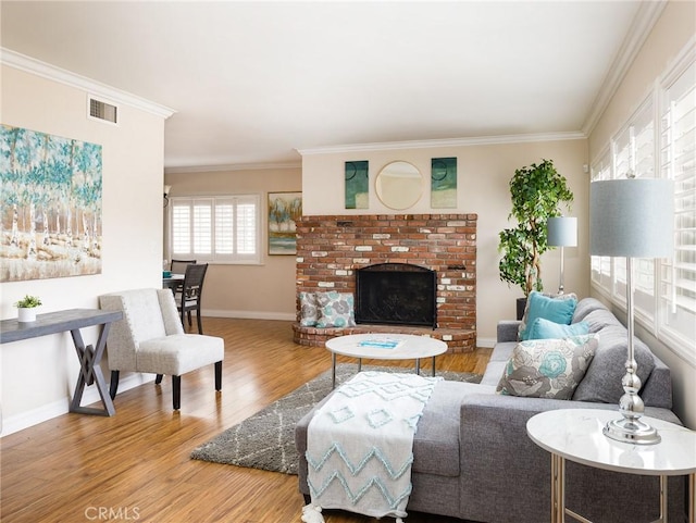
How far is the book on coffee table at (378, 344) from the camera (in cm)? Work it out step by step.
Opposite edges: (359, 341), (398, 345)
Actual span ≈ 31.0 cm
Span in the image = √((398 − 359)² + (345 − 341)²) = 39 px
Focal length ≈ 530 px
Depth = focal length × actual span ÷ span in the image = 530 × 31.0 ÷ 39 = 421.3 cm
